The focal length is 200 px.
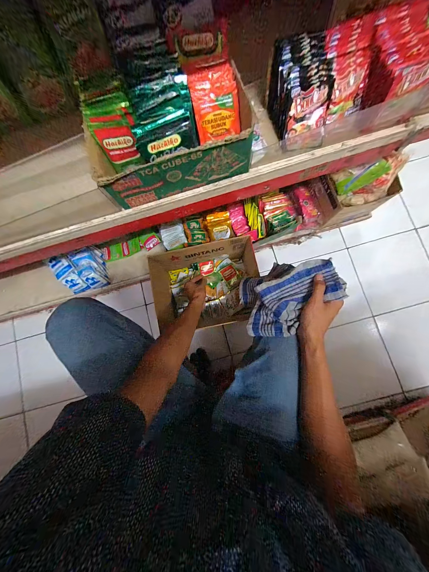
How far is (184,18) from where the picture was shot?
0.354m

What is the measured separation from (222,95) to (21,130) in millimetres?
441

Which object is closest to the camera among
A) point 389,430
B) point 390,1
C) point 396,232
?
point 390,1

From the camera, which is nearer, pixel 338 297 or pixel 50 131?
pixel 338 297

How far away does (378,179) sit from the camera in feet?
2.015

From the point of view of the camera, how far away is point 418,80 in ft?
0.952

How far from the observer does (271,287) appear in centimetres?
41.5

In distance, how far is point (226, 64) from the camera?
0.302 meters

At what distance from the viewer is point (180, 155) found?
0.955 feet

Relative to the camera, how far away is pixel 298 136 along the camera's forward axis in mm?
356

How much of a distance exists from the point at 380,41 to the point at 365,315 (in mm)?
802

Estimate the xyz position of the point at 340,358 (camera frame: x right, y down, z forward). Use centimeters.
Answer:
(51.9, 29.8, 80.8)

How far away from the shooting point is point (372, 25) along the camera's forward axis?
30.2 centimetres

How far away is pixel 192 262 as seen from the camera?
68.6 cm

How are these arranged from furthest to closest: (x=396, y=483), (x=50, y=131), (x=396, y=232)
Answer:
1. (x=396, y=232)
2. (x=396, y=483)
3. (x=50, y=131)

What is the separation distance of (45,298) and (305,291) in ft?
3.394

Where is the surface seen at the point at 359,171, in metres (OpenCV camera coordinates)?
(0.452, -0.356, 0.610)

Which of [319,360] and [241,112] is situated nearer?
[241,112]

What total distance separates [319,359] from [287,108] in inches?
17.83

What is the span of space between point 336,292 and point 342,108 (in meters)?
0.328

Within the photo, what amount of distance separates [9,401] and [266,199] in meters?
1.451

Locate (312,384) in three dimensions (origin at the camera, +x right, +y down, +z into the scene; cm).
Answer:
(18.9, 18.9, 37.5)
